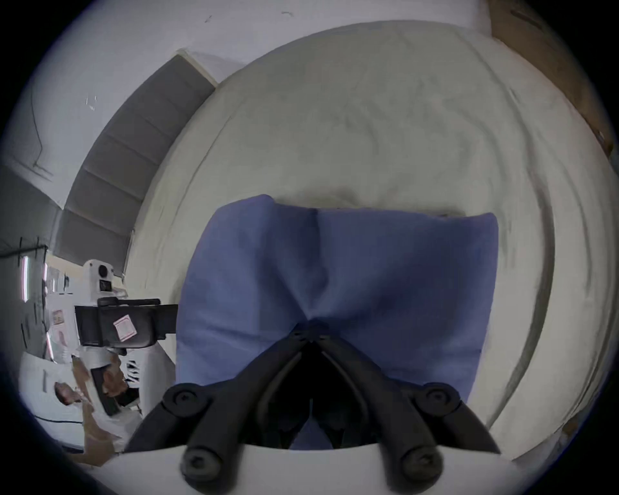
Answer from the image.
Input: Am I right that the spot at pixel 158,274 is closer to the camera than the spot at pixel 457,179, or not?
Output: No.
Input: what depth is the spot at pixel 348,158 at
Output: Approximately 14.6 centimetres.
Input: the depth at the spot at pixel 244,193?
Output: Approximately 19.2 centimetres.
Input: Given the spot at pixel 309,294 and the spot at pixel 382,333, return the one farther from the camera.
Output: The spot at pixel 309,294.
